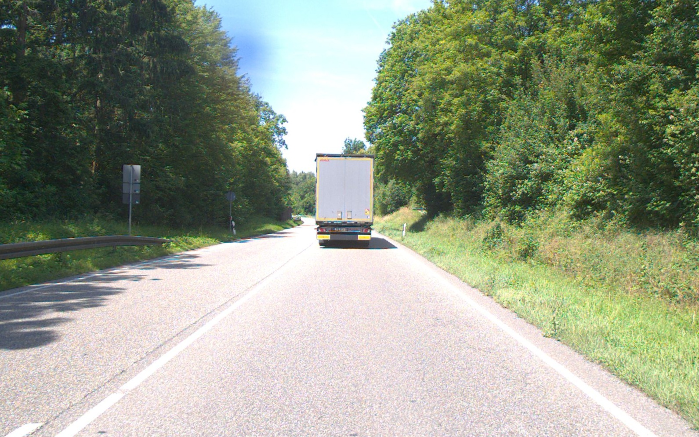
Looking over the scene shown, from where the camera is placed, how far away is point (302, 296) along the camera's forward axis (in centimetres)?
1330

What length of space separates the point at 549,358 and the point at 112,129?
31941 mm

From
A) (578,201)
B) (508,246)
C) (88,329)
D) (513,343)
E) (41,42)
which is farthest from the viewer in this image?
(41,42)

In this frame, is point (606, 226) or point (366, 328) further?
point (606, 226)

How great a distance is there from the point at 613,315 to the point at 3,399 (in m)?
7.90

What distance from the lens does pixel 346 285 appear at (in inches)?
607

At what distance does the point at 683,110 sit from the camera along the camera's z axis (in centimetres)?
1395

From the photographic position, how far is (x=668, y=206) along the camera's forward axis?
642 inches

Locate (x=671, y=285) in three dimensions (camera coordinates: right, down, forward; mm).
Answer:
(5988, 1195, 13002)

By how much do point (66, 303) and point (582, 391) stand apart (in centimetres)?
898

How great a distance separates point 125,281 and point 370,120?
46109 mm

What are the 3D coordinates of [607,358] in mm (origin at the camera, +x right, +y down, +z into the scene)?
(2688, 1393, 7317)

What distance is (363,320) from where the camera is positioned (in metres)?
10.4

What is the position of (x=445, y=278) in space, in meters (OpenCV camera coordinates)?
(2.37, 1.42, 17.46)

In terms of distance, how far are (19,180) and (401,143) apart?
1294 inches

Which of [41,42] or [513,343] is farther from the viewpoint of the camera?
[41,42]

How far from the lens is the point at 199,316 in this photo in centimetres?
1075

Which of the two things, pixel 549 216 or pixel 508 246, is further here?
pixel 508 246

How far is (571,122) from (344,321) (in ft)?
65.8

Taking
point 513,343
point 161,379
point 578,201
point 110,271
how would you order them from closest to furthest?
point 161,379
point 513,343
point 110,271
point 578,201

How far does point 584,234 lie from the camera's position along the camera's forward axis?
21233mm

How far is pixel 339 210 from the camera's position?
30477 mm

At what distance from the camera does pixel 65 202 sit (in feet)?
99.2
